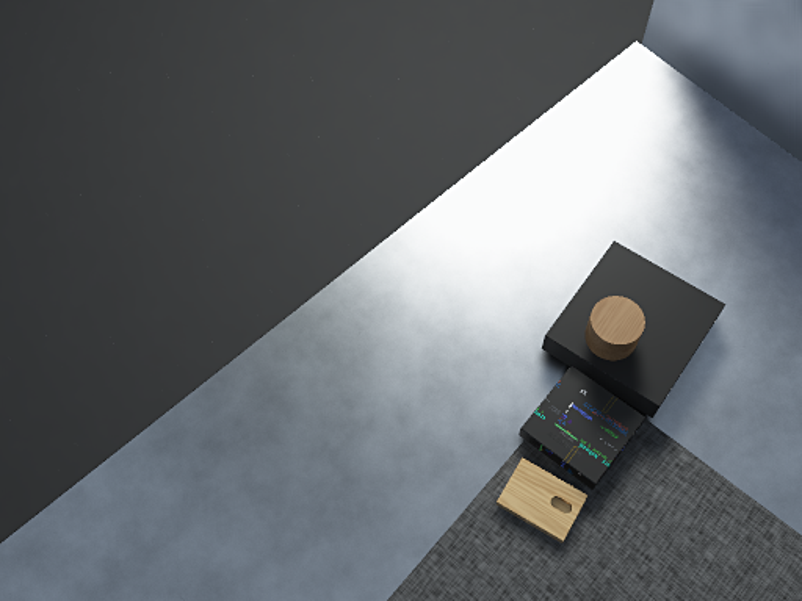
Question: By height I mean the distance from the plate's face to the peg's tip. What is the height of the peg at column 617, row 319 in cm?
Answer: 3.7

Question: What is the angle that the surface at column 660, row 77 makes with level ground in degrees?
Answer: 0

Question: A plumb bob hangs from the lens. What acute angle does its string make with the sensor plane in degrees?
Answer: 63

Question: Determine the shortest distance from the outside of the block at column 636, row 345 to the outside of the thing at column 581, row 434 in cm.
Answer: 0.6

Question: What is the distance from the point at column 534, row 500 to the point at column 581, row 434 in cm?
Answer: 7.5

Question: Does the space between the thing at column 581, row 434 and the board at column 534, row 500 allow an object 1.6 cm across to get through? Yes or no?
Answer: no

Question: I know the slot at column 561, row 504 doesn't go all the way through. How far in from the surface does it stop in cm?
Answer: 0.5

